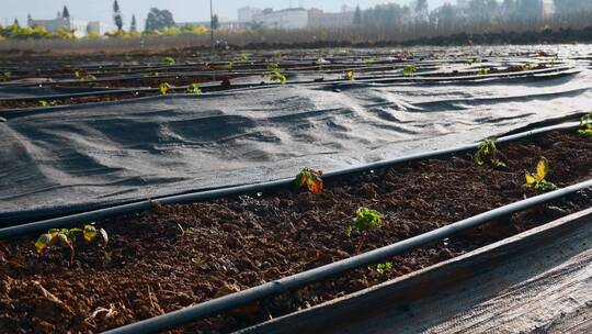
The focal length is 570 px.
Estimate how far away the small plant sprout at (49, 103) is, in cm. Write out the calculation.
Edge pixels: (37, 103), (57, 103)
Real size ≈ 22.3 cm
Size in the image = 57 − 37 = 20 px
Distance = focal length × real size ÷ size in the image = 570 × 22.3 ÷ 20 = 635.5 cm
